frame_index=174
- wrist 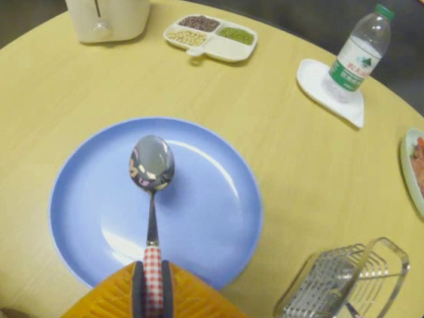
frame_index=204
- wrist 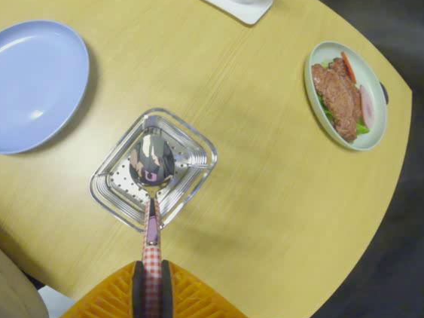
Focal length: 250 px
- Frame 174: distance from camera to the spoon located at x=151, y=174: 0.196 m.
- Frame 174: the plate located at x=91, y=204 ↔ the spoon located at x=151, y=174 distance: 0.089 m.
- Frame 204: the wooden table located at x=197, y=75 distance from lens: 0.319 m.
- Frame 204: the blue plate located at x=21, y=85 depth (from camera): 0.247 m.
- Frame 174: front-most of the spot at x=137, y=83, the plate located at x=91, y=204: The plate located at x=91, y=204.
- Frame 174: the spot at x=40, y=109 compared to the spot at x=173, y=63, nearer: The spot at x=40, y=109.
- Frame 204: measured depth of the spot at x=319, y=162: 0.363 m.
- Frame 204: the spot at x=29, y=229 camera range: 0.254 m.
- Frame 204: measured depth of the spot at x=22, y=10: 0.245 m.
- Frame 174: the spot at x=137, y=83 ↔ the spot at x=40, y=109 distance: 0.151 m.
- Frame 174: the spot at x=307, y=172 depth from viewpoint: 0.303 m.
